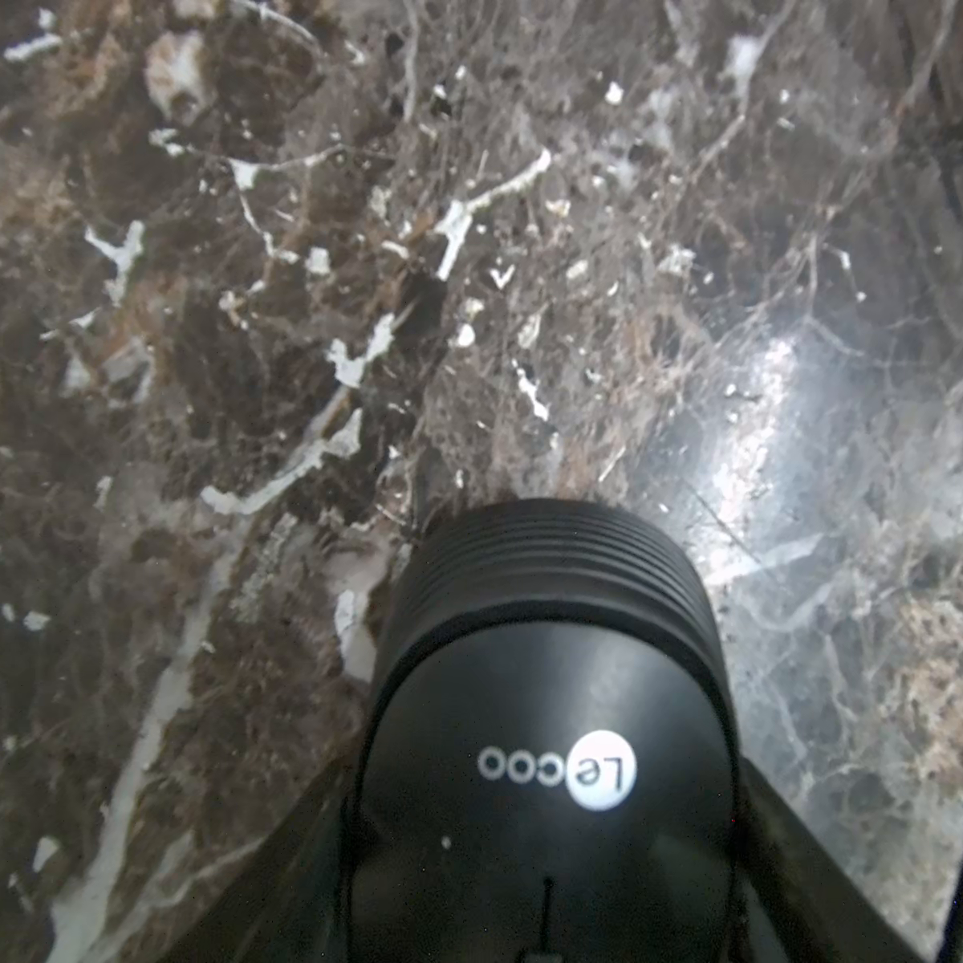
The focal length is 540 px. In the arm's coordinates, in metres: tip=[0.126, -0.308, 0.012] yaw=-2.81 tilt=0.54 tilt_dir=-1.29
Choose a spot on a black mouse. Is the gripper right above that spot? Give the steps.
Black mouse: at (545, 650)
Spot straight below the gripper: (538, 786)
Gap right in the picture ≈ 0.000 m
Gap up in the picture ≈ 0.028 m
Picture right, in the arm's axes = (cos(yaw), sin(yaw)) = (cos(-2.81), sin(-2.81)) = (-0.946, -0.326)
Picture up, in the arm's axes = (-sin(yaw), cos(yaw)) = (0.326, -0.946)
Move = gap right · picture right + gap up · picture up = 0.000 · (-0.946, -0.326) + 0.028 · (0.326, -0.946) = (0.009, -0.026) m
Target = tip + move = (0.126, -0.308) + (0.009, -0.026) = (0.135, -0.334) m
Length of the move = √(0.009² + (-0.026)²) = 0.028 m
Lined up (within 0.02 m)? 0.028 ≥ 0.02, so no
